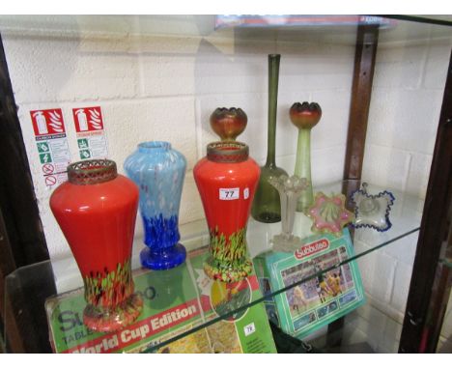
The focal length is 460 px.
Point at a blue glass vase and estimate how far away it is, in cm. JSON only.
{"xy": [158, 201], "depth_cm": 87.0}
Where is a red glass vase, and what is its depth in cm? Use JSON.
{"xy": [100, 240], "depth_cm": 72.0}
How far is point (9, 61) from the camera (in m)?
0.817
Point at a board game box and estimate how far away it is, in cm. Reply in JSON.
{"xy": [171, 317], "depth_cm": 83.2}
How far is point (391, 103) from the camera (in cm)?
124.5
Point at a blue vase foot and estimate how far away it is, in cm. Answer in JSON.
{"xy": [163, 257], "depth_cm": 92.9}
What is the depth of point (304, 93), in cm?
117.5
